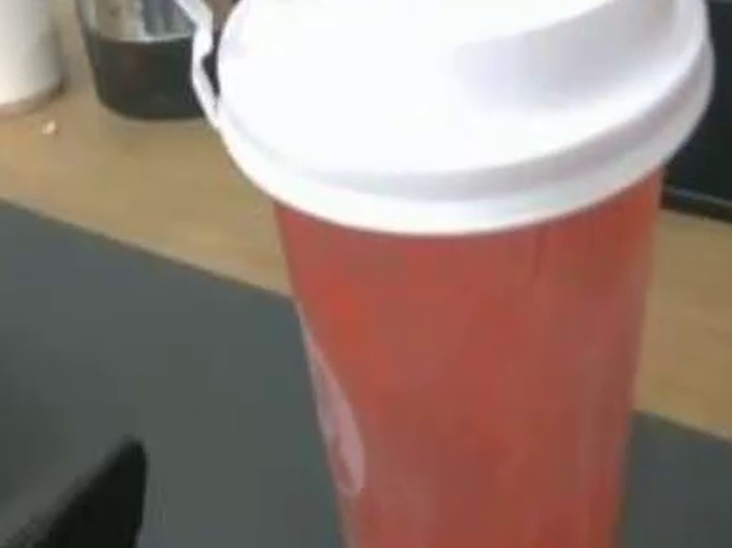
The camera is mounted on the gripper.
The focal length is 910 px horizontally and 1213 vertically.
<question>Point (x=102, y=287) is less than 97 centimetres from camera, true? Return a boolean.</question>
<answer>True</answer>
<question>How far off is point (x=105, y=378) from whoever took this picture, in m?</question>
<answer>0.428 metres</answer>
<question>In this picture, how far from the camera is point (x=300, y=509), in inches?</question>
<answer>14.0 inches</answer>
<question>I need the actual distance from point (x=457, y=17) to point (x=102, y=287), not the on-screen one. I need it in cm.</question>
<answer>37.7 centimetres</answer>
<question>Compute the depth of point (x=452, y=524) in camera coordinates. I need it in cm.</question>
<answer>17.8 centimetres</answer>
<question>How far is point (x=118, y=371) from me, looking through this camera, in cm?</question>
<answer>43.1 centimetres</answer>
